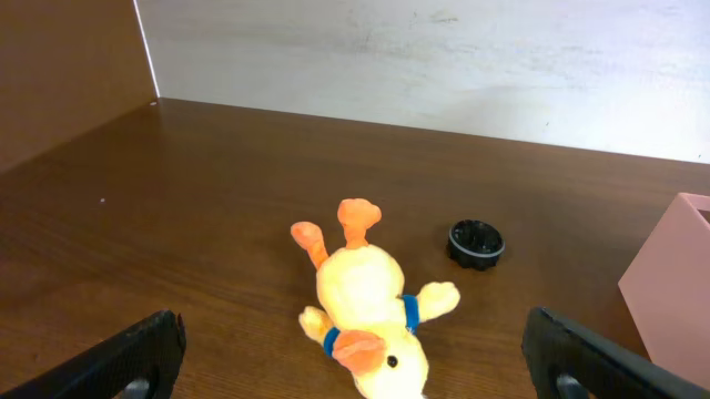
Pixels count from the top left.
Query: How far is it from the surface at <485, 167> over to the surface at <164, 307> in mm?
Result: 422 mm
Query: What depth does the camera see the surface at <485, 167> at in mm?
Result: 507 mm
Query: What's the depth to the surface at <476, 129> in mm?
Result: 591 mm
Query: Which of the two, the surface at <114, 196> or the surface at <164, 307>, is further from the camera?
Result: the surface at <114, 196>
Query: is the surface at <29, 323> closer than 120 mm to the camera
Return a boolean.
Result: false
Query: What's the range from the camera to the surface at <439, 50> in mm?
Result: 538 mm
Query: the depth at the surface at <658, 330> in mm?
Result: 269 mm
